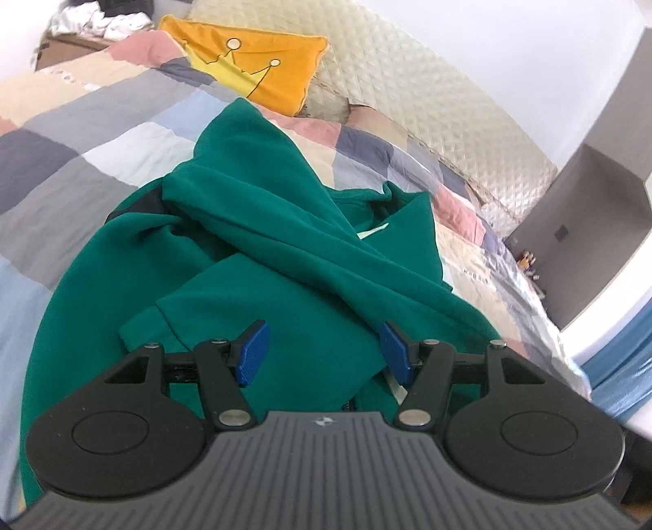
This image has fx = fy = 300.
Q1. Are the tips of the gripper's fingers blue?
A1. Yes, both of the gripper's fingers have blue tips.

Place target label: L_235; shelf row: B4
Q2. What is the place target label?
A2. The place target label is L_235.

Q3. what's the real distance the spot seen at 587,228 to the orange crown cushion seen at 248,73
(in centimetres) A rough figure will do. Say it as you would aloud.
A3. One hundred eighty centimetres.

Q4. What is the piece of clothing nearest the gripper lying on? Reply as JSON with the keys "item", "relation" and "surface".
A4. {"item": "green garment", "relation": "on", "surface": "checked bedspread"}

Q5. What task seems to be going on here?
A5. Folding or picking up clothing

